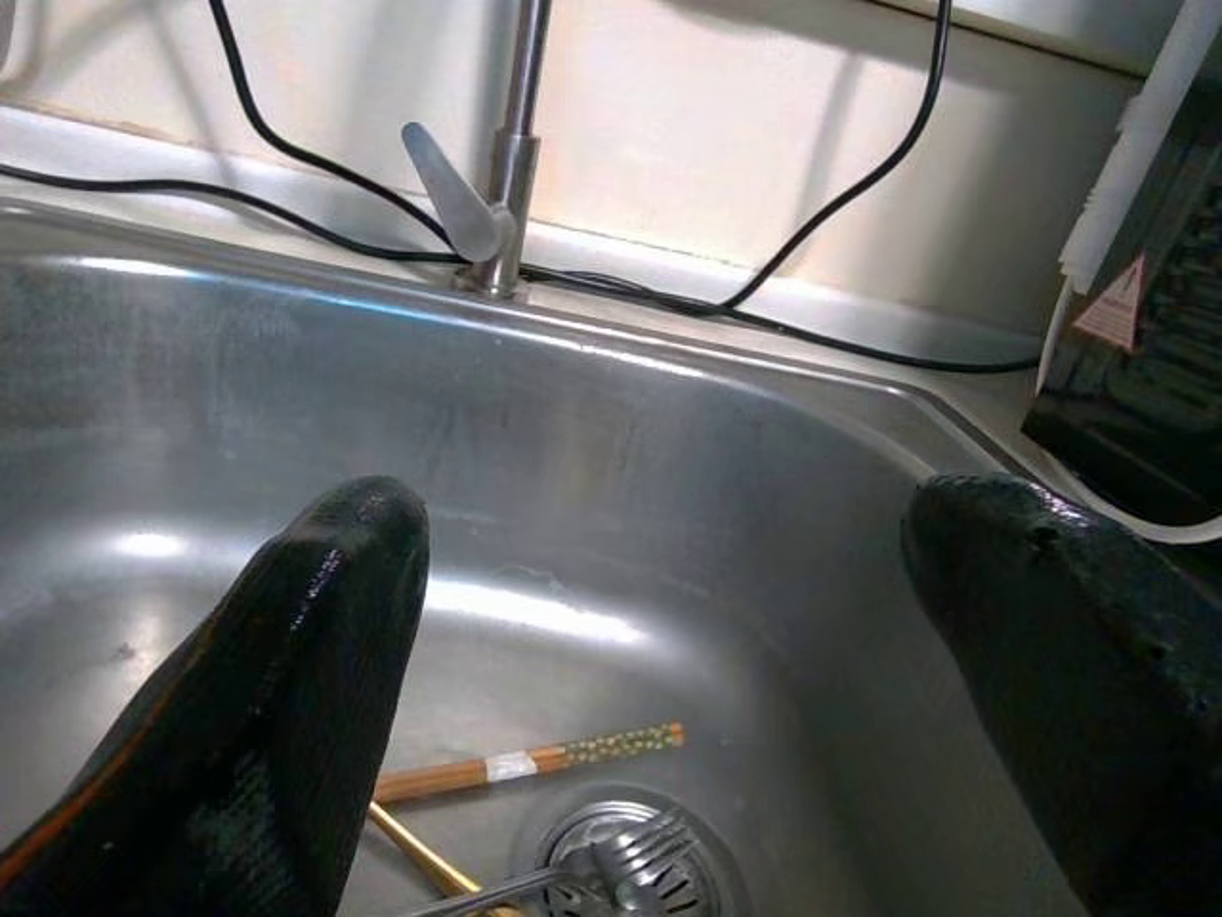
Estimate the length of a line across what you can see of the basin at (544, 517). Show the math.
True span ≈ 24.8 cm
Opposite edges: (510, 870), (565, 315)
Span in pixels = √((565 - 510)² + (870 - 315)²) = 558 px
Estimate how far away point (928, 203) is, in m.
0.495
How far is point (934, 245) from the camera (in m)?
0.507
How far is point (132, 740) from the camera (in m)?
0.056
